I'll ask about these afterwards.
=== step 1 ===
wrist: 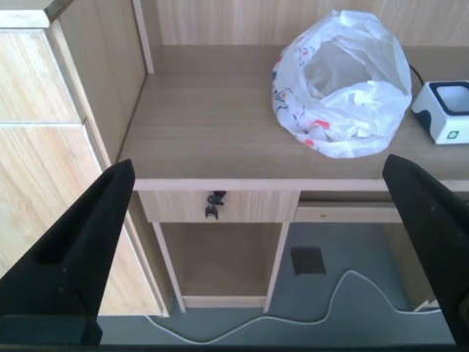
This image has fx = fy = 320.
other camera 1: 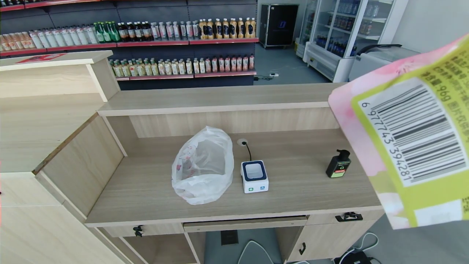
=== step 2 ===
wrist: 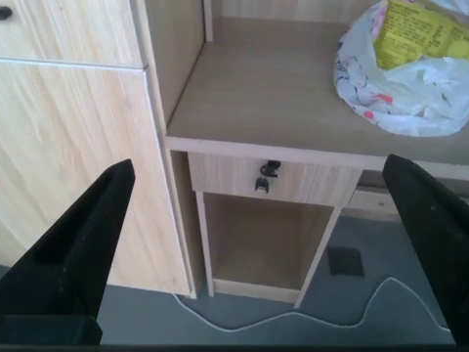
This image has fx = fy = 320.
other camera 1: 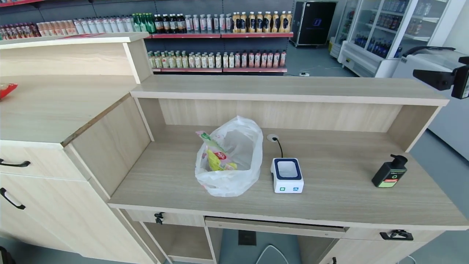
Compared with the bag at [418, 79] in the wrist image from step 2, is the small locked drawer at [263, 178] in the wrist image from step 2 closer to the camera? no
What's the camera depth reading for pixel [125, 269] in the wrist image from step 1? About 748 mm.
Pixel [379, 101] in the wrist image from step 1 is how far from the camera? It's roughly 510 mm from the lens.
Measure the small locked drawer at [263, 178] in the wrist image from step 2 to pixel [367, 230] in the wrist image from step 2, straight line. Somewhere around 804 mm.
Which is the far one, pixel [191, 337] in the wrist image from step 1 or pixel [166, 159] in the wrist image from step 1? Pixel [191, 337] in the wrist image from step 1 is farther.
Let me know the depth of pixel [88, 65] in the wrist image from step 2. 447 mm.
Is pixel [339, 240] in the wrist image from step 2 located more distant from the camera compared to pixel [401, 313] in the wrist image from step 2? yes
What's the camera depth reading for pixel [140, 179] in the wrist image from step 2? Around 598 mm.
